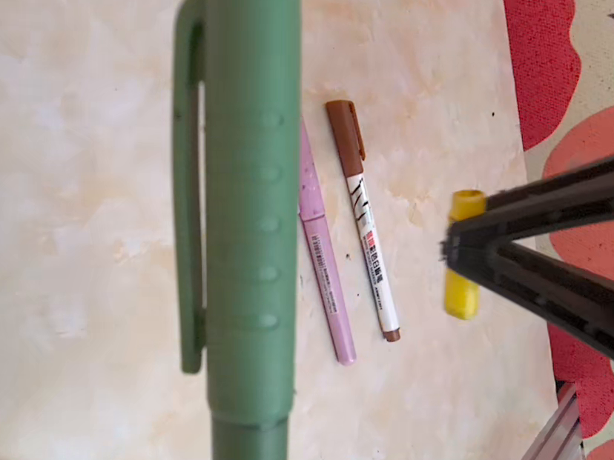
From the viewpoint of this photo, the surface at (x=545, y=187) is 17.6 centimetres away.
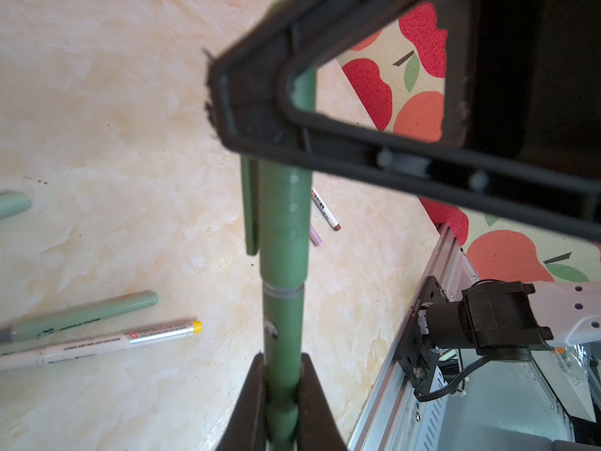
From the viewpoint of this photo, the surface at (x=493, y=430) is 46.5 centimetres away.
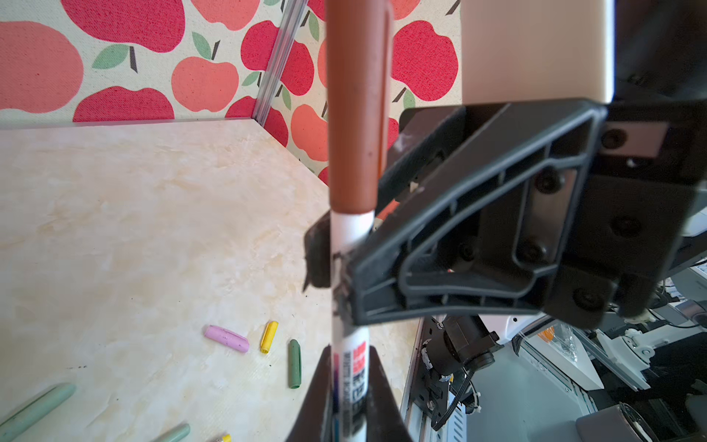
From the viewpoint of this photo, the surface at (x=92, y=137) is 43.3 centimetres away.
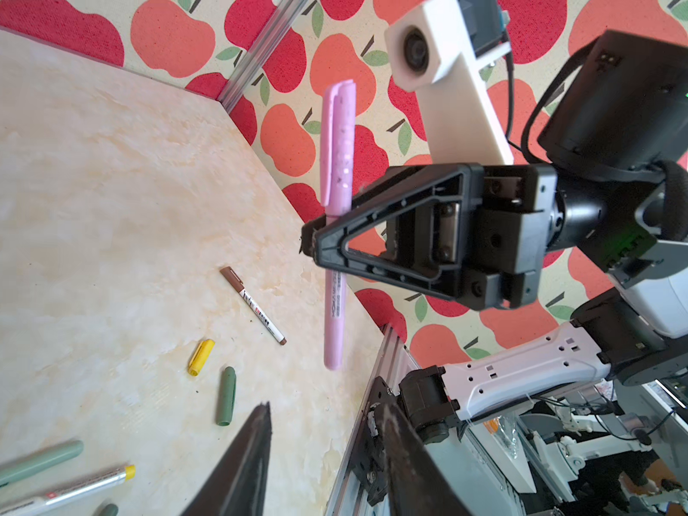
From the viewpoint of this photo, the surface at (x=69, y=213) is 29.5 centimetres away.
